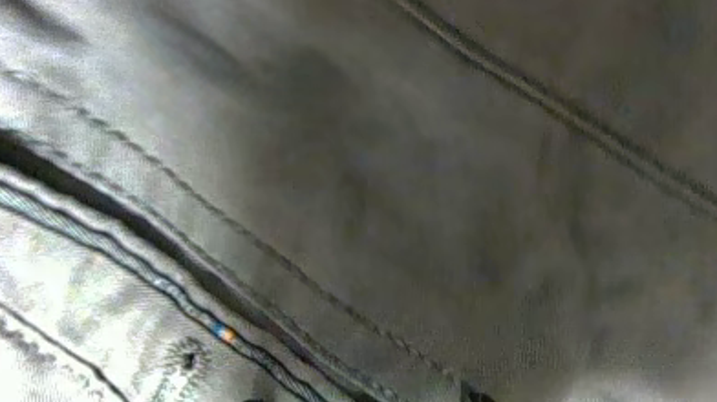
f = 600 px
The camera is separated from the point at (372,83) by 11.3 cm.
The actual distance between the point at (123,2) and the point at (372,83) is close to 4.8 cm.
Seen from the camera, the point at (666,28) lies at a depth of 10.8 cm.
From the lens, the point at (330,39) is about 11.1 cm away.
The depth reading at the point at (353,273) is 11.5 cm.
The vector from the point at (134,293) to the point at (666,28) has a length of 11.1 cm.
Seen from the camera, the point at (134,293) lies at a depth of 11.4 cm.
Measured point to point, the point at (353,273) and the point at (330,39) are 4.4 cm apart.
